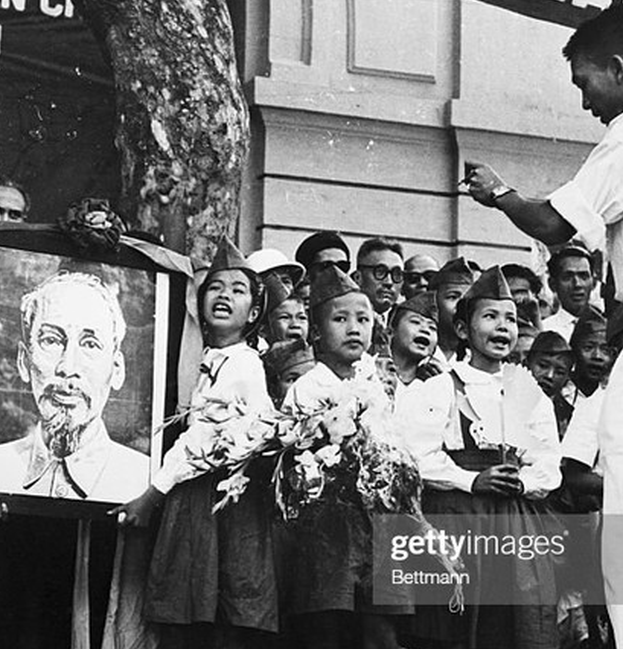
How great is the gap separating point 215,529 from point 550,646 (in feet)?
3.35

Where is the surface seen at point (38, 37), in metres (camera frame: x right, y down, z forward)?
(-0.73, -0.76, 5.02)

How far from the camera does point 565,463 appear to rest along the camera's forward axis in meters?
5.40

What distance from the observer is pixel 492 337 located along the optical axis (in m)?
5.48

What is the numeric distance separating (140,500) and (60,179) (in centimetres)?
88

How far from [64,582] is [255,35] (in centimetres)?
160

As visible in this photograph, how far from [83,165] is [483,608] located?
1.63m

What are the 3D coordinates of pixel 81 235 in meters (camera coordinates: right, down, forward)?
(-0.61, -0.24, 4.99)

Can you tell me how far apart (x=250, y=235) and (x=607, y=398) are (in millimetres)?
1228

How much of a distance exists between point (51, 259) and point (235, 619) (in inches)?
41.5

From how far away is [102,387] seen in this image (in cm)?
495

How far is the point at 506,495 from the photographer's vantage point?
5.29 meters

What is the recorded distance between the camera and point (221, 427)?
500cm

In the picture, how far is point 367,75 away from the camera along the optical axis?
531cm

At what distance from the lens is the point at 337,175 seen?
5.29 meters

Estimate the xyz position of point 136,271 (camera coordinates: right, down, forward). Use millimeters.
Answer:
(-471, -141, 5076)

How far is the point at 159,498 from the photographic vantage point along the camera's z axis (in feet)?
16.2

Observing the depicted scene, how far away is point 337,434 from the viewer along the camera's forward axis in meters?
5.08
